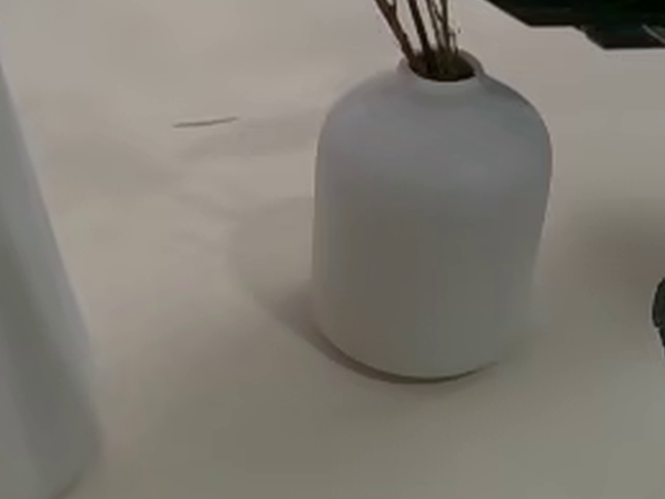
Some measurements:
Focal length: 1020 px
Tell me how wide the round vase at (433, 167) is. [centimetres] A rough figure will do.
7 centimetres
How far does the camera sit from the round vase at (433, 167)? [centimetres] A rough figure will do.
28 centimetres
